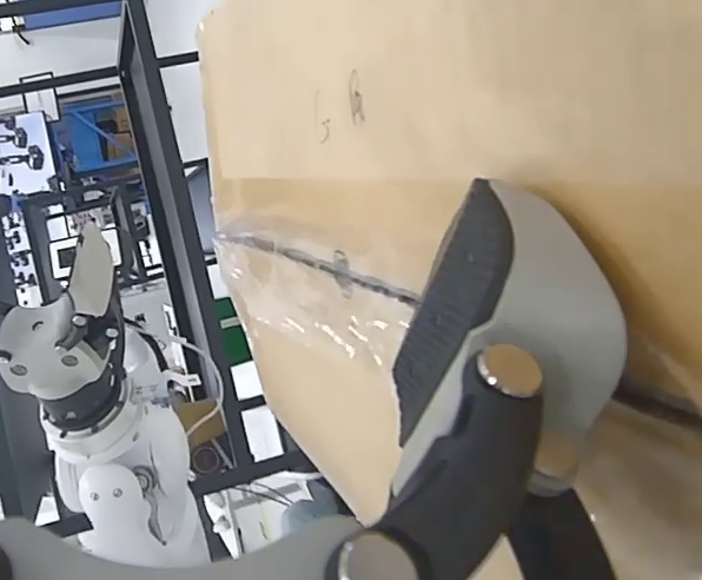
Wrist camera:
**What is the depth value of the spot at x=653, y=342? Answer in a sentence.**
The camera is 10.2 cm from the spot at x=653, y=342.

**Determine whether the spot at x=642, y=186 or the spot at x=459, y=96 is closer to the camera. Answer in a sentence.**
That would be the spot at x=642, y=186.

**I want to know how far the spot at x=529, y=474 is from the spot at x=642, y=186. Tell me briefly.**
About 4.5 cm apart.

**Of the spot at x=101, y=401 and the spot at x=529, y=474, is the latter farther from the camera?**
no

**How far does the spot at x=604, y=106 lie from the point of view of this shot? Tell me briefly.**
9.3 cm, roughly.

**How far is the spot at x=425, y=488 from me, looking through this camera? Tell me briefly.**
Estimated at 7.5 cm.

